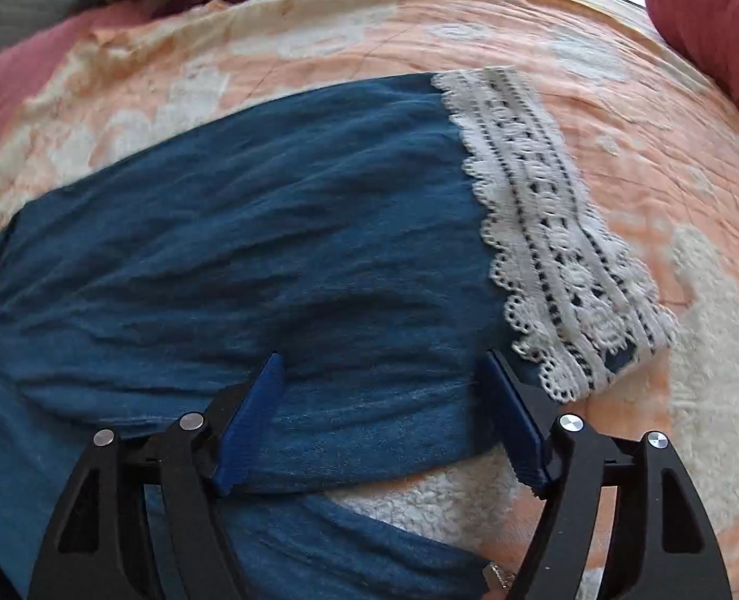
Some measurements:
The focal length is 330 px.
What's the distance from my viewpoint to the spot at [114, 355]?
11.7 centimeters.
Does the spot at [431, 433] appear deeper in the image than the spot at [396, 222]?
No.
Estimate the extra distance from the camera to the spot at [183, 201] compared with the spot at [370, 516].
5.7 centimeters.
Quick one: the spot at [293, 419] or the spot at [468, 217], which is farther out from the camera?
The spot at [468, 217].
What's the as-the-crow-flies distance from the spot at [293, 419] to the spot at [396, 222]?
8.3 centimeters.
